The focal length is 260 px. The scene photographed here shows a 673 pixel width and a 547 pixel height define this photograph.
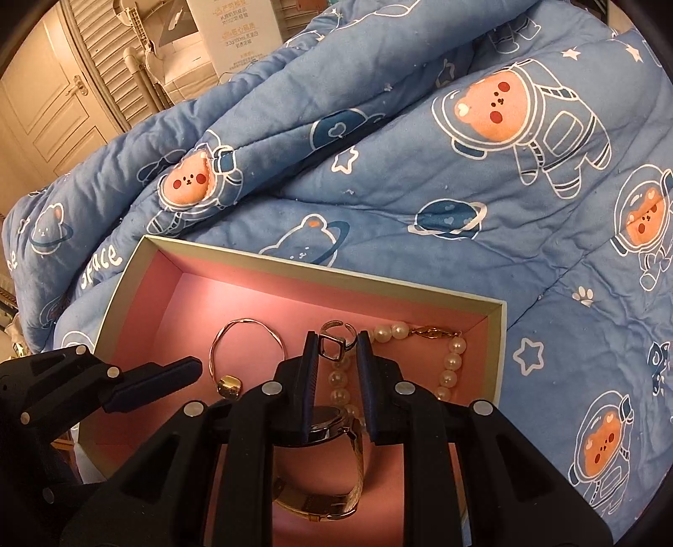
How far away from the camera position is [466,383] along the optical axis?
0.107m

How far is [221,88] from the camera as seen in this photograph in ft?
0.503

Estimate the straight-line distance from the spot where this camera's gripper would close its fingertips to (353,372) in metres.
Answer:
0.019

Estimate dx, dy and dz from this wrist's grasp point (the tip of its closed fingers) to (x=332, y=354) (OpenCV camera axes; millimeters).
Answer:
(-3, 9, 7)

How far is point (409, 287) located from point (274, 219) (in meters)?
0.117

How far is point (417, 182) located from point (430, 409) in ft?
0.422

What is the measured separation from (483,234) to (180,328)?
216 millimetres

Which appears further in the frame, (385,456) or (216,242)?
(216,242)

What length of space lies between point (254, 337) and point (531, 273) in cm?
18.2

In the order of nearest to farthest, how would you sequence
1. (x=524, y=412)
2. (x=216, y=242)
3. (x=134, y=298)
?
1. (x=524, y=412)
2. (x=134, y=298)
3. (x=216, y=242)

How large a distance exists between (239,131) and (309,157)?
0.053 m

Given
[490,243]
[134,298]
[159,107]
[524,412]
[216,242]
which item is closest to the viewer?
[524,412]

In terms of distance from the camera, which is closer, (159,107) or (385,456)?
(385,456)

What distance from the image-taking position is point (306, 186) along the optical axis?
180mm

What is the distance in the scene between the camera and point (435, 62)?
0.127 meters

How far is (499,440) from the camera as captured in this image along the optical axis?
0.167 feet

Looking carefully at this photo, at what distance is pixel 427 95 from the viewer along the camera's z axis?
0.474 feet

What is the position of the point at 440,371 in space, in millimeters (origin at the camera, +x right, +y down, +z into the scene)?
(56, 53, 123)

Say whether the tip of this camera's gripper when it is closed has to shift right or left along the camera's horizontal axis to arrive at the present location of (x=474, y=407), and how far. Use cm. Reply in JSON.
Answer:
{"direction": "right", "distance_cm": 4.3}

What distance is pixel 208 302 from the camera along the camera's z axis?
157mm

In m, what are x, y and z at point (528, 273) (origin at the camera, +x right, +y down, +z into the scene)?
(0.128, 0.001, 0.138)

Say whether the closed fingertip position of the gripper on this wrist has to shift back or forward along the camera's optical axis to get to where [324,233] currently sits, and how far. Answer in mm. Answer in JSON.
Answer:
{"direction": "forward", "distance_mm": 38}

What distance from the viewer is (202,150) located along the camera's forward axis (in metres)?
0.149

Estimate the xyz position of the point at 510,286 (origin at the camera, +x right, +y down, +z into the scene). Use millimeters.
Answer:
(111, 10, 137)

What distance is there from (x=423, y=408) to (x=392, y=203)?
134mm

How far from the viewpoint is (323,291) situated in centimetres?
12.7

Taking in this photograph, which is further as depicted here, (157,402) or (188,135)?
(188,135)
